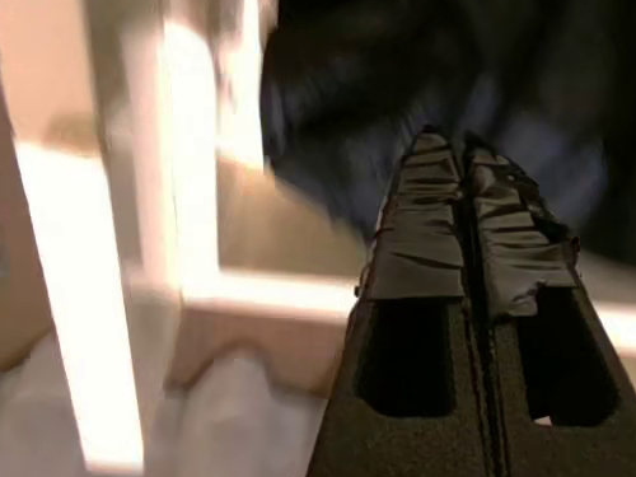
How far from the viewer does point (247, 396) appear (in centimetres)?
76.3

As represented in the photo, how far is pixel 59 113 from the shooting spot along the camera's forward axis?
177mm

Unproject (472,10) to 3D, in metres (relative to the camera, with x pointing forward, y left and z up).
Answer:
(0.211, -0.041, 0.060)

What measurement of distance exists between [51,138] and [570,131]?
0.13 meters

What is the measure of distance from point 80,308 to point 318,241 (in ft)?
0.36

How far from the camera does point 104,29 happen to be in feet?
0.57

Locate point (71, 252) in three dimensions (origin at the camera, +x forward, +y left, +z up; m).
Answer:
(0.203, 0.059, -0.003)

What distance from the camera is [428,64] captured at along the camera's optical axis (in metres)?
0.22

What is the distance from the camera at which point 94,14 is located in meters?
0.17

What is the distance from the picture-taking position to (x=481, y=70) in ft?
0.70

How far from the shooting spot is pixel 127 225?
210 millimetres

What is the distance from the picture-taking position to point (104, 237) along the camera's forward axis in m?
0.20

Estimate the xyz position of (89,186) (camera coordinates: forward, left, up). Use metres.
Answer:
(0.189, 0.051, 0.012)

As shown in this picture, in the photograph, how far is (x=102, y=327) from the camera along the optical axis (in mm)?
221
